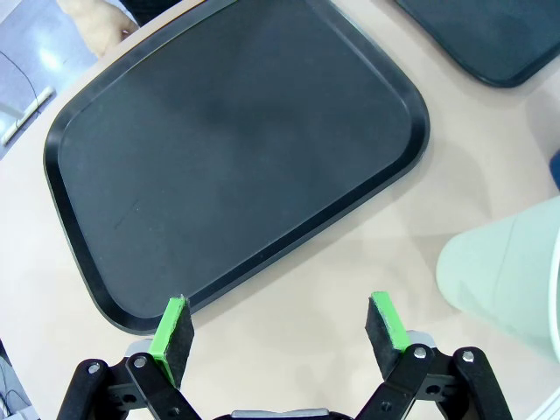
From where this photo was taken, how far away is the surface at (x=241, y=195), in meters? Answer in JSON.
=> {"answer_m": 0.262}
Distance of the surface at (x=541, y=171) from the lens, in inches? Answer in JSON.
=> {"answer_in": 9.2}
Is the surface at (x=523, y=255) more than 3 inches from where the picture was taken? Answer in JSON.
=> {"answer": true}
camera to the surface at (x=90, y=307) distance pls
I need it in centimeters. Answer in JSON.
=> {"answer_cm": 27.0}
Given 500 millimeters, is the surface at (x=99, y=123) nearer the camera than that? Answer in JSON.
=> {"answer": true}
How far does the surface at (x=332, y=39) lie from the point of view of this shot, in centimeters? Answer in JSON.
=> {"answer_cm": 27.0}
